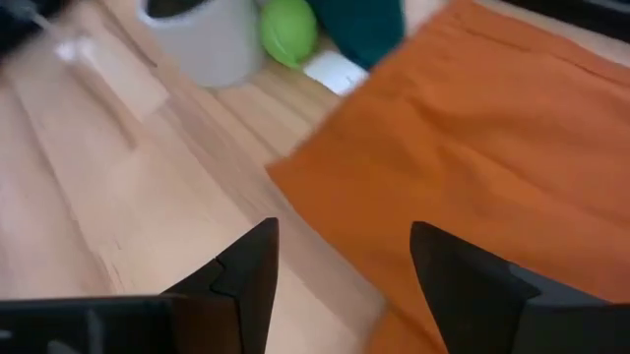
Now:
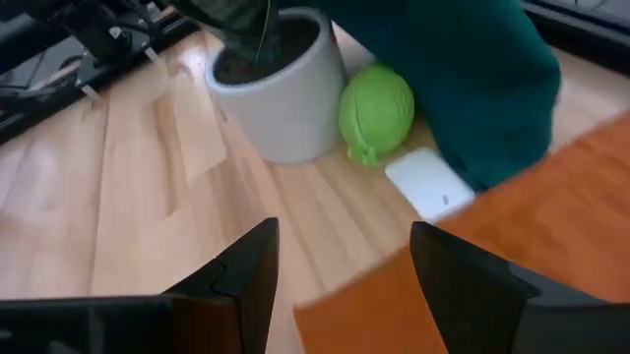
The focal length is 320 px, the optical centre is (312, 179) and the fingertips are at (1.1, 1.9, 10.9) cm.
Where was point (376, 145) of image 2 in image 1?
[294, 52]
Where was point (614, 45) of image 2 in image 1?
out of view
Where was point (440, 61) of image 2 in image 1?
out of view
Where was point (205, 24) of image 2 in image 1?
out of view
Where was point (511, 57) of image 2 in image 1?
out of view
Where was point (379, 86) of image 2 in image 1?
[287, 6]
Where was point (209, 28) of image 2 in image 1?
out of view
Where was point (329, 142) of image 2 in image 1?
[256, 59]
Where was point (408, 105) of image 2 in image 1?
[311, 19]
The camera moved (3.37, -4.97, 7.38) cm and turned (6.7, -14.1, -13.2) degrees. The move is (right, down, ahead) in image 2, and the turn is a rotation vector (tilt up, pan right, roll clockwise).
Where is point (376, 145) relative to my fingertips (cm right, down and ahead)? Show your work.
Same point in image 1: (294, 52)
Lens distortion: small
Corrected for the turn = (294, 52) rotated by (-6.7, 14.1, 13.2) degrees = (397, 99)
Disparity in y = 99 - 145 = -46 px
Pixels from centre = 99 - 179 = -80 px
Depth = (focal length * move down - pixels from centre * move ahead) / disparity = (320 * (-4.97) - (-80) * 7.38) / (-46) = (-1590.4 - (-590.4)) / (-46) = -1000 / (-46) = 21.7 cm
Right of the camera = (x - centre x) * depth / focal length = (376 - 312) * 21.7 / 320 = 4.3 cm
Down from the camera = (y - centre y) * depth / focal length = (145 - 179) * 21.7 / 320 = -2.3 cm
Offset = (right, down, depth) - fingertips = (4.3, -2.3, 21.7) - (1.1, 1.9, 10.9) = (3.2, -4.2, 10.8) cm
If I closed now, would that point be between the fingertips? no
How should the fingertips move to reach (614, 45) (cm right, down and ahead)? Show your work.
Same point in image 1: out of view, so can't triangulate
Depth by eye ~ 20.3 cm
Right of the camera ~ 19.4 cm
Down from the camera ~ -8.6 cm
Offset = (right, down, depth) - fingertips = (19.4, -8.6, 20.3) - (1.1, 1.9, 10.9) = (18.3, -10.5, 9.4) cm
If I closed now, would that point be between the fingertips? no
